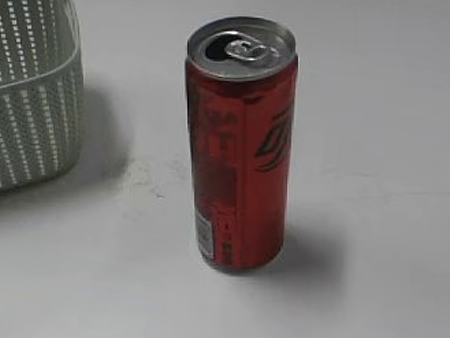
A grasp on the can requires a jaw opening of about 51 mm.
Physically, the can is about 142 mm in length.
The can sits 323 mm from the camera.
